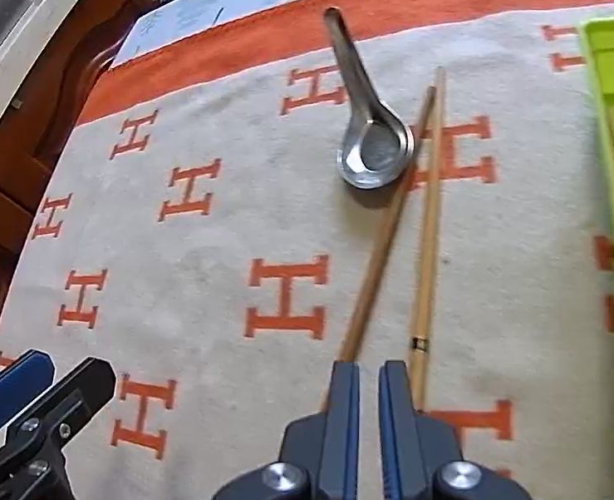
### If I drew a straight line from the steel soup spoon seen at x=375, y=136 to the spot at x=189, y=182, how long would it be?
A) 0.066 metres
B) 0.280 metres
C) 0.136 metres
C

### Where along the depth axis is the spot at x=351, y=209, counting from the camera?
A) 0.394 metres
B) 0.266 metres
B

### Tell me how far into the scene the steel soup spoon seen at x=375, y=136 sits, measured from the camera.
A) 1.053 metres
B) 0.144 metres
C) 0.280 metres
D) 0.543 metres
C

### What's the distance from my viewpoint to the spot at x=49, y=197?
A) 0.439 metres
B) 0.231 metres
A

